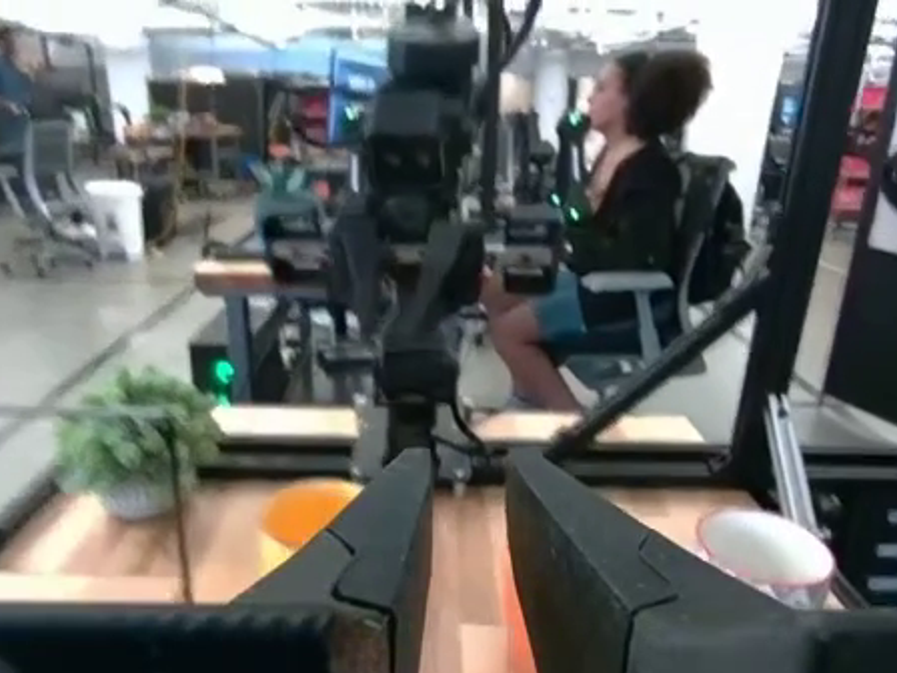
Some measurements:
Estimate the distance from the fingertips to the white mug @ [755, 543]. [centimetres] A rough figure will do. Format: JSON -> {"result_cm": 41}
